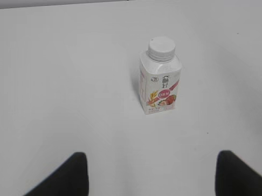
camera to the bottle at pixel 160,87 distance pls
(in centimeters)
It's roughly 36.3cm from the lens.
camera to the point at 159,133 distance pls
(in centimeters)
It's roughly 40.8cm from the lens.
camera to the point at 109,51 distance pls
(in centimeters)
It's roughly 54.4cm from the lens.
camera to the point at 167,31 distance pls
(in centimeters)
It's roughly 58.6cm from the lens.
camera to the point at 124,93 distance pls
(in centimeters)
It's roughly 46.8cm from the lens.
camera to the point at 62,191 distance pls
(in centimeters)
It's roughly 9.1cm from the lens.
